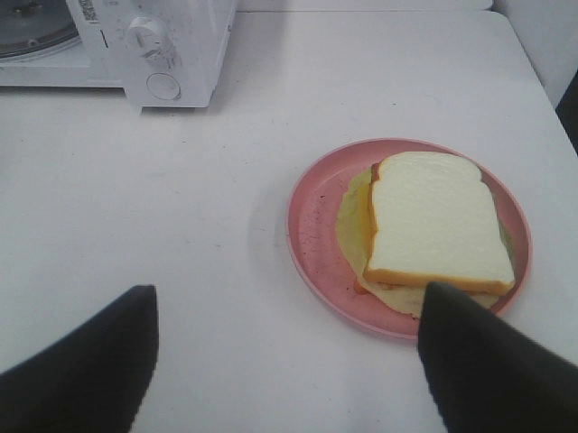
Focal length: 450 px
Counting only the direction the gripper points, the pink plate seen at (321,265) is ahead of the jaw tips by 25.1 cm.
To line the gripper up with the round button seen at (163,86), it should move 13.0 cm left and 1.0 cm up.
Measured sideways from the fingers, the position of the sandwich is 11.1 cm right.
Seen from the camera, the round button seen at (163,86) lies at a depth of 50.4 cm.
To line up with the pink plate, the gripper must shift right.
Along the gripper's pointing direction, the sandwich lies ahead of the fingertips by 23.4 cm.
